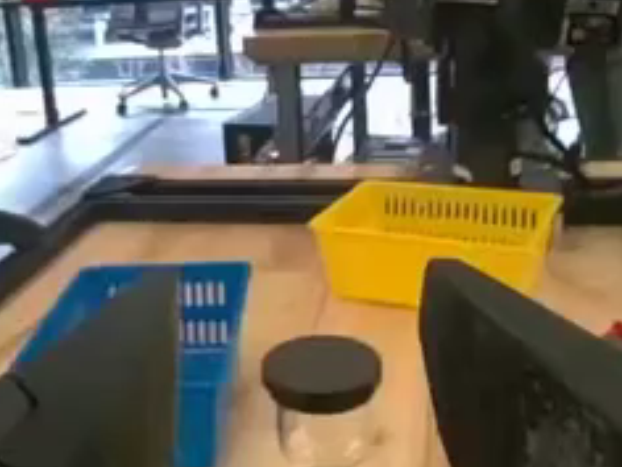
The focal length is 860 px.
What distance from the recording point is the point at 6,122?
477.2 cm

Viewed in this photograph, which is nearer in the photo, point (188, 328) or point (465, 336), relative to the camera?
point (465, 336)

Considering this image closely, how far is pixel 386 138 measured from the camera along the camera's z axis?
10.587 ft

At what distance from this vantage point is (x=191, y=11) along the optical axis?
4.740m

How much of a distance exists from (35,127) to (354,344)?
4.650 metres

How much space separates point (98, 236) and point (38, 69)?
14.892 feet

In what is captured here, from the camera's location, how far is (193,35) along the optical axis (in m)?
4.778

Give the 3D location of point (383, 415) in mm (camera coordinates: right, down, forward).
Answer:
(38, 98, 481)

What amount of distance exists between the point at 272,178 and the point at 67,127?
4.102m

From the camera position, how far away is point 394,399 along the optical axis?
0.495 metres

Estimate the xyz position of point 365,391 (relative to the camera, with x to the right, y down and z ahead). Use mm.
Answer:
(19, 57, 322)

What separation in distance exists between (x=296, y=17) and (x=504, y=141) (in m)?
1.477

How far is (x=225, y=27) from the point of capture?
4735 millimetres

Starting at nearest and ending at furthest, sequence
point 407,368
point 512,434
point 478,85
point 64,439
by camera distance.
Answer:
point 64,439 < point 512,434 < point 407,368 < point 478,85

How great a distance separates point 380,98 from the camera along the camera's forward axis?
126.60 inches

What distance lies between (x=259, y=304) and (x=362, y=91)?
2357mm

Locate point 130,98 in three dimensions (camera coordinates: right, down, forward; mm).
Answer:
(-1083, -803, 4980)

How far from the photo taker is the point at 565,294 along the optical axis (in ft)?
2.017

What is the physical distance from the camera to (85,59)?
4913 millimetres

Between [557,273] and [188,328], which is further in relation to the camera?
[557,273]

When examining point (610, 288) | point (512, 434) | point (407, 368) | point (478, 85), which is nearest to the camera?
point (512, 434)

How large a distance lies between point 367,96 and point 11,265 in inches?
93.40
